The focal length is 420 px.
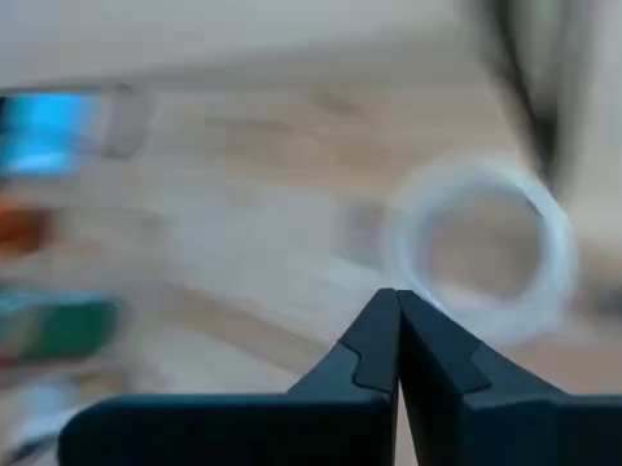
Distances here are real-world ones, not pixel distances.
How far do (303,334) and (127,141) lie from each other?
0.281 m

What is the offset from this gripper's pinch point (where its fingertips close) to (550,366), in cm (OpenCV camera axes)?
(10.3, 5.2, 10.0)

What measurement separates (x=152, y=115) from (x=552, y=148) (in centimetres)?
35.9

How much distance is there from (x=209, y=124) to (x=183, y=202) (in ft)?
0.235

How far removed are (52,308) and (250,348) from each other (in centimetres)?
18.6

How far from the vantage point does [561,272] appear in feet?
0.688

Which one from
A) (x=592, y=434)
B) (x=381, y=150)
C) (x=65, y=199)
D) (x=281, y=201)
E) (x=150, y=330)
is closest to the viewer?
(x=592, y=434)

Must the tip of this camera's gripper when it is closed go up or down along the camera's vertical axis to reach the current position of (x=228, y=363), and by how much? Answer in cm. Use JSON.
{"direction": "down", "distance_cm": 8.0}

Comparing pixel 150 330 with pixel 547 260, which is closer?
pixel 547 260

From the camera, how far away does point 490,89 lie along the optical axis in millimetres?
246

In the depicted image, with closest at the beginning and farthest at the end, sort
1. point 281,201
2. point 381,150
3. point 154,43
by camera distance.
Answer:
point 381,150, point 281,201, point 154,43

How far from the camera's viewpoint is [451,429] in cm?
6.0

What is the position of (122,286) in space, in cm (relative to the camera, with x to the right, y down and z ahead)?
(-17.4, 5.0, 41.0)

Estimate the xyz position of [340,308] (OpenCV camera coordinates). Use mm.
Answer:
(20, 51, 281)

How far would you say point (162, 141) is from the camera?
409mm

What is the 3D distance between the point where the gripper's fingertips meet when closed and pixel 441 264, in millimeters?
151

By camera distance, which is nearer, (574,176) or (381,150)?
(574,176)

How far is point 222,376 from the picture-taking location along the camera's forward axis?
1.077ft

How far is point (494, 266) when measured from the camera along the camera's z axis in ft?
0.754

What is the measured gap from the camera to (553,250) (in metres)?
0.212

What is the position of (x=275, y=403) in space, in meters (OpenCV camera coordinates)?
(-0.003, 0.014, 0.035)

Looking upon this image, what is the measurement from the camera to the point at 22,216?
1.554 ft

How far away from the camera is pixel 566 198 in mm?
214

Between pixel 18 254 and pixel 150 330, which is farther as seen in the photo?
pixel 18 254

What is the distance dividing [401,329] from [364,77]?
25.3cm

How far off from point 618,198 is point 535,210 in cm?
4.0

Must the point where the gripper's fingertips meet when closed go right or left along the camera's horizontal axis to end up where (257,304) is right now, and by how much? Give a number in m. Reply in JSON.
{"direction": "left", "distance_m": 0.062}
